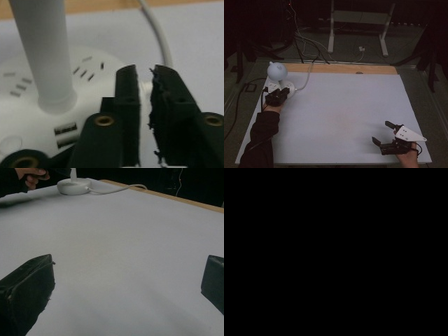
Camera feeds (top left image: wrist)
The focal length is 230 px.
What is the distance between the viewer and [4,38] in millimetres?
230

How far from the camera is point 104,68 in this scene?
6.55 inches

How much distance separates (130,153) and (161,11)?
0.784 ft

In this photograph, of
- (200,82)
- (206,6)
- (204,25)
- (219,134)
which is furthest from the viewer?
(206,6)

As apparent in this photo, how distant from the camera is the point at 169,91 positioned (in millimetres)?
80

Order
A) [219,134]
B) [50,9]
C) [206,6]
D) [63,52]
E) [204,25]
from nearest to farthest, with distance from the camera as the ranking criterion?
[219,134], [50,9], [63,52], [204,25], [206,6]

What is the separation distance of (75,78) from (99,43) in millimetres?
81

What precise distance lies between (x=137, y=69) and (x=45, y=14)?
0.412 ft

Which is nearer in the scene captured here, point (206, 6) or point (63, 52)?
point (63, 52)

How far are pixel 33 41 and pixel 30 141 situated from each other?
0.06 m

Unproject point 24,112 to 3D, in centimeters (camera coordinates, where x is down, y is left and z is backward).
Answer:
(1.7, 5.2, -13.9)

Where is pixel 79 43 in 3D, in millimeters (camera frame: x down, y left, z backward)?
(-40, 32, -228)

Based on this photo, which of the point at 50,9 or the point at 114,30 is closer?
the point at 50,9

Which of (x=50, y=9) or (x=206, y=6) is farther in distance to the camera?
(x=206, y=6)

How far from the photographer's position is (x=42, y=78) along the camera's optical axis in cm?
12.1

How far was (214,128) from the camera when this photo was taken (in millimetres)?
68

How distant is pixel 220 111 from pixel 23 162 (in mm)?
162

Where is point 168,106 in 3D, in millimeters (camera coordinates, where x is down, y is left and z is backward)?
(7, -19, -76)

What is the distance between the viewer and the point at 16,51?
0.716 feet

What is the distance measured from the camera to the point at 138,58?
8.58 inches

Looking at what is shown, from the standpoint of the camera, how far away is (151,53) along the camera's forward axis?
0.22 metres

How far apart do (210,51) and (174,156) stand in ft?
0.60

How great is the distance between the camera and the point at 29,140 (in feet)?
0.42
